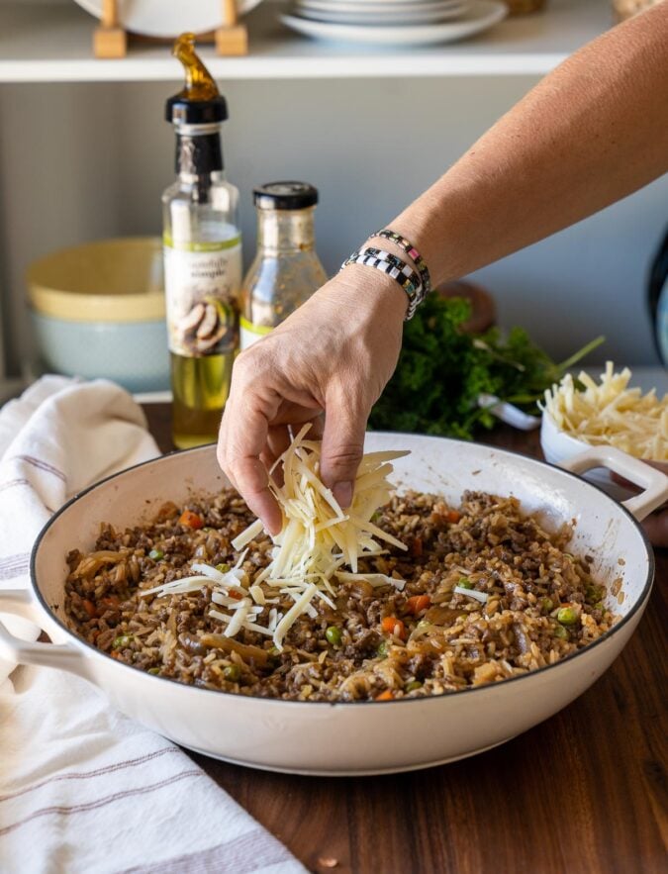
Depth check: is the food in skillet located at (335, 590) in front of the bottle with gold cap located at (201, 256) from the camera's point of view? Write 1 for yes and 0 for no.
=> 1
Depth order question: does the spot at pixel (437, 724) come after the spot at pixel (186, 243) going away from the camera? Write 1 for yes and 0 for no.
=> 0
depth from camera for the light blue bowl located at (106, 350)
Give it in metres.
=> In camera coordinates, the light blue bowl located at (106, 350) has a depth of 1.231 m.
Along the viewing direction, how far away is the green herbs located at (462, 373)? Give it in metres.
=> The picture puts the green herbs located at (462, 373) at a depth of 1.136 m.
